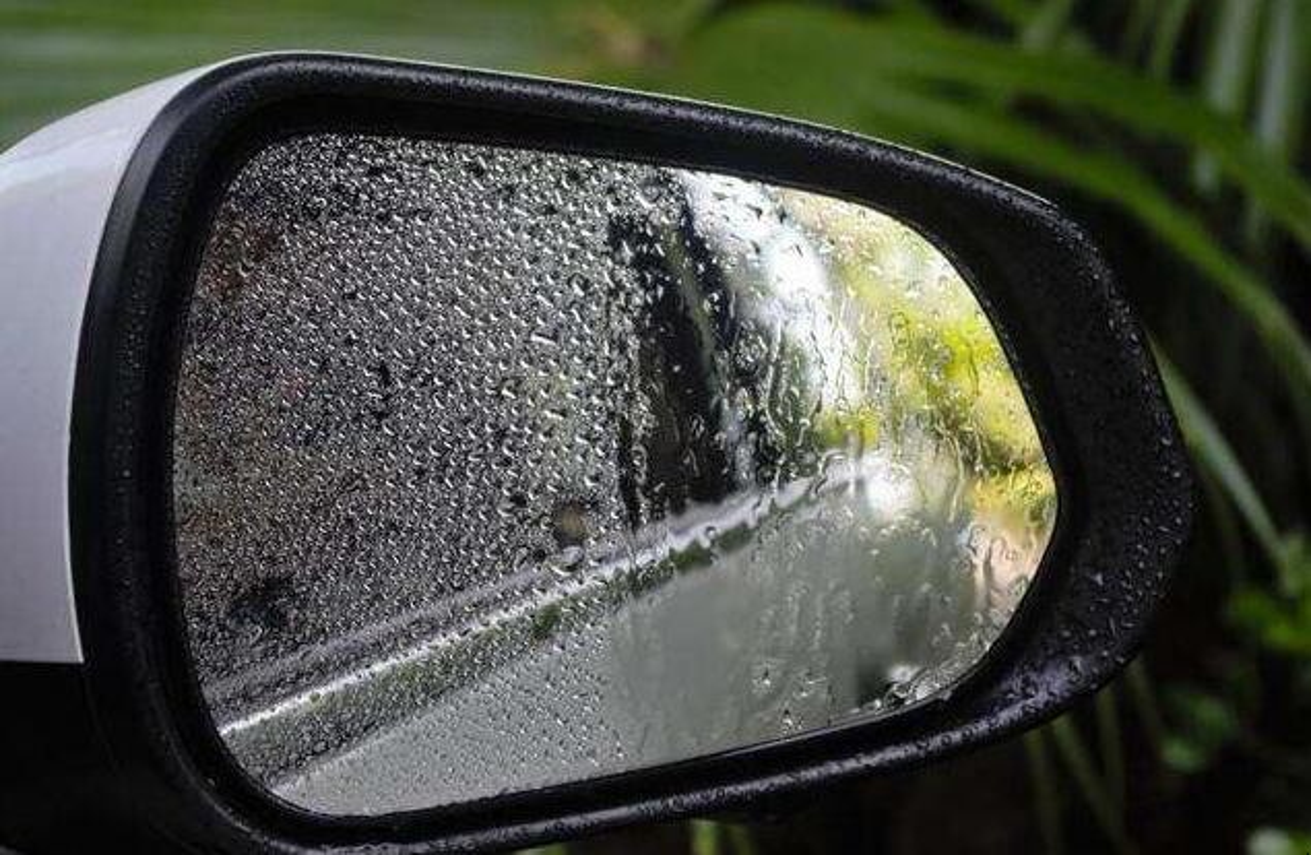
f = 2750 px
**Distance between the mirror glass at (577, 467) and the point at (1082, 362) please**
Approximately 117 millimetres

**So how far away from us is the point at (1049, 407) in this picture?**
Approximately 607 millimetres

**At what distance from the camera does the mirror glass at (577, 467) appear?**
Approximately 550 millimetres

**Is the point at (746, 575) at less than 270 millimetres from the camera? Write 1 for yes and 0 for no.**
0

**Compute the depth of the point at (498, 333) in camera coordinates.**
Approximately 542 millimetres

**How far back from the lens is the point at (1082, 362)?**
Approximately 591 millimetres

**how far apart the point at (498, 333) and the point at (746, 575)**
Approximately 88 millimetres

